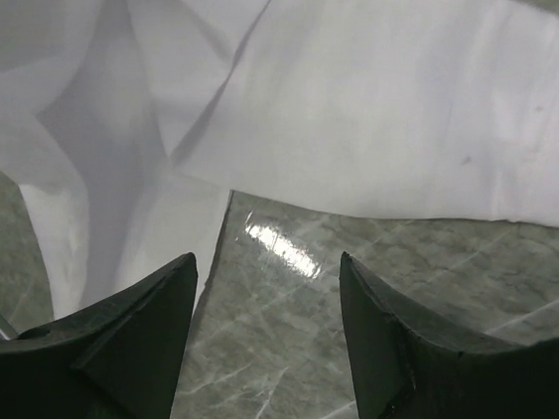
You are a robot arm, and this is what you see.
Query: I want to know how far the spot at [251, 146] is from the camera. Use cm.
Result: 25.8
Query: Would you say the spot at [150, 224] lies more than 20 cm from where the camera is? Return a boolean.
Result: true
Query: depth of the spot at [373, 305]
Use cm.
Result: 9.3
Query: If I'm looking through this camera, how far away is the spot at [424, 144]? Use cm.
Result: 22.0
